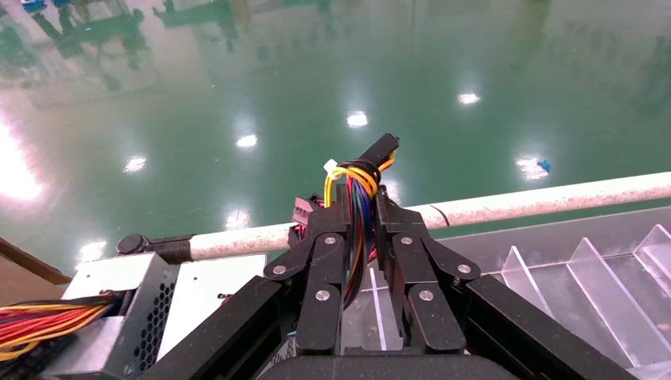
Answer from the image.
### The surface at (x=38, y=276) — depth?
The depth is 13.0 inches.

